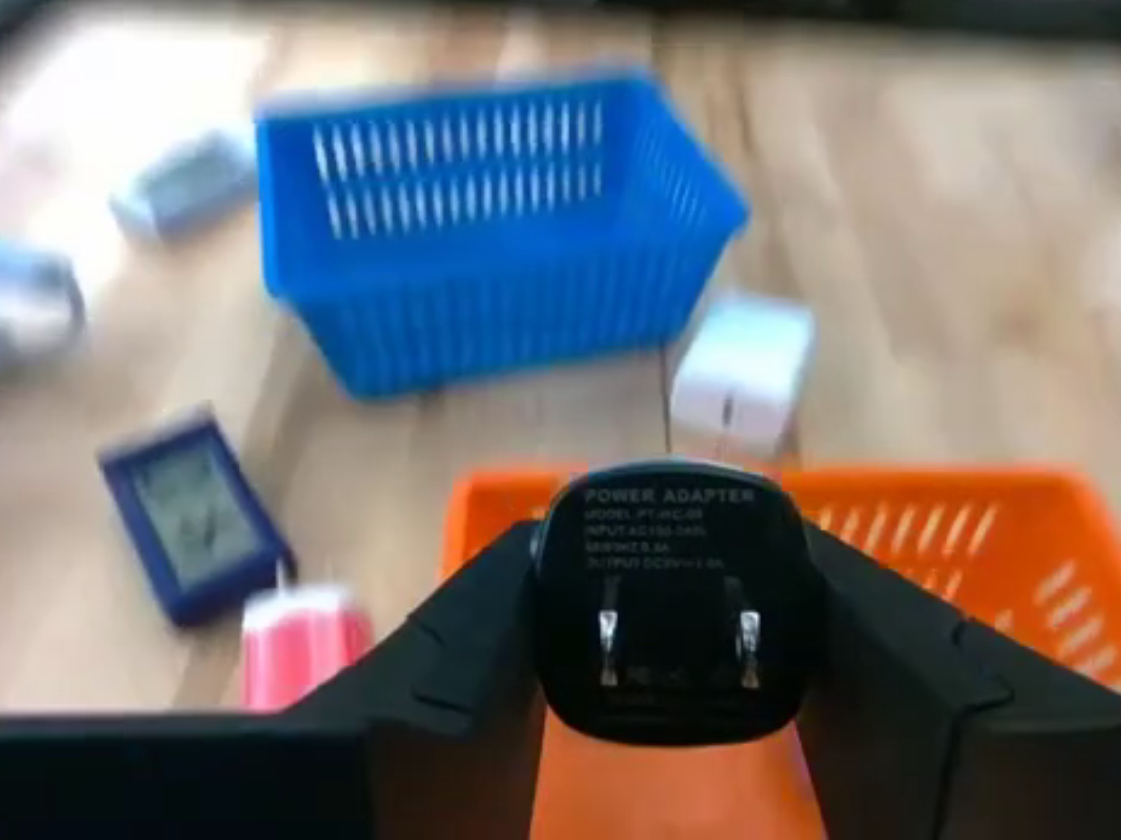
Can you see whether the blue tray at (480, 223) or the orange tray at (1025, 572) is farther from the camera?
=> Probably the blue tray.
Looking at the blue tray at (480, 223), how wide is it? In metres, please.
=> My estimate is 0.151 metres.
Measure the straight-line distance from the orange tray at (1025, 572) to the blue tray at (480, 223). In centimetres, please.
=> Approximately 24.6 centimetres.
